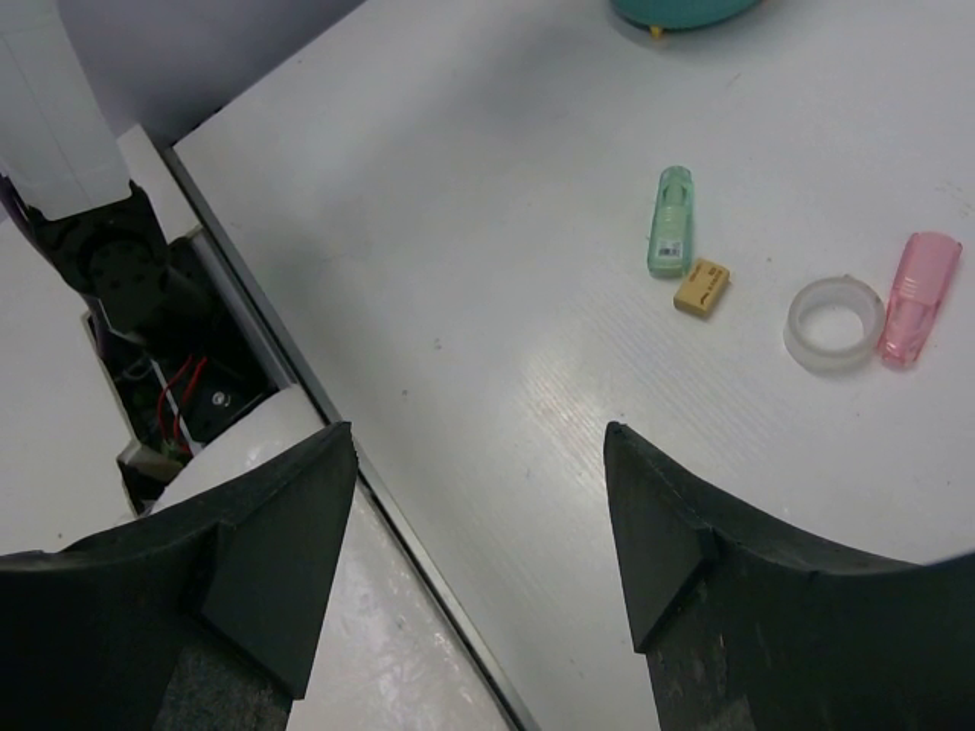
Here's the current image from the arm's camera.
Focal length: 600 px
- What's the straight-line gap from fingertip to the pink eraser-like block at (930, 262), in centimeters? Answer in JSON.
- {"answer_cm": 32.0}
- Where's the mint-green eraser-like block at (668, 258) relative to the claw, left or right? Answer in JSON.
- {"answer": "right"}
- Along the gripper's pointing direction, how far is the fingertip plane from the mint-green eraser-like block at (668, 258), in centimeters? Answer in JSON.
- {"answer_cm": 21.5}
